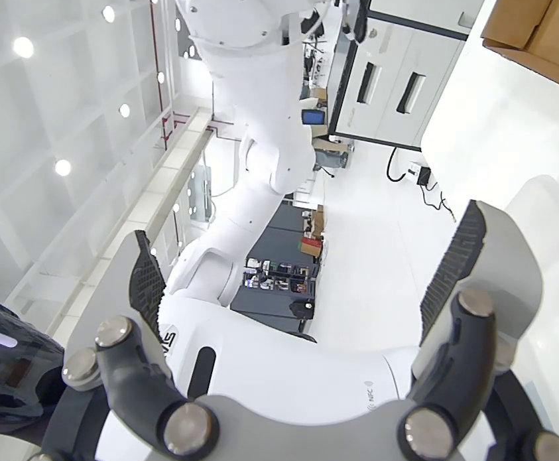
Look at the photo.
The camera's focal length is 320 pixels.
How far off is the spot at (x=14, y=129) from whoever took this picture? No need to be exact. 414cm
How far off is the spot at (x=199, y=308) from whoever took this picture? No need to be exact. 48cm
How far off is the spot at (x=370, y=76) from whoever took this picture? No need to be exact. 87cm
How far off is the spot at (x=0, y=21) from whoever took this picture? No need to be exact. 354cm
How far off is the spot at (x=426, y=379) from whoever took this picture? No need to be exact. 7cm
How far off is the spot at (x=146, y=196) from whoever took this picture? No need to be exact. 668cm
